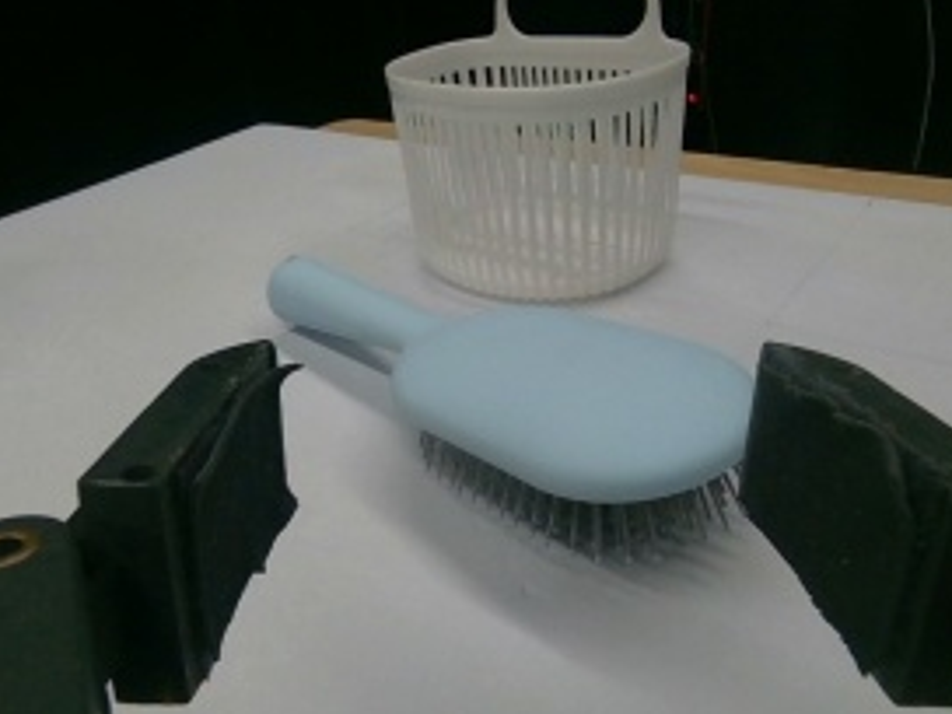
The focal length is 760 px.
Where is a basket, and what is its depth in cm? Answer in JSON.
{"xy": [533, 117], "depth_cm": 28.1}
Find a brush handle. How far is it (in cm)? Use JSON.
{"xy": [323, 299], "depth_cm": 30.6}
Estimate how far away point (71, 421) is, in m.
0.30
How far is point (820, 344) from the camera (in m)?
0.28
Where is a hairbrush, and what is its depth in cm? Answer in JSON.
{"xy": [575, 411], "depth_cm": 19.7}
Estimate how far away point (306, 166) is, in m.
0.56
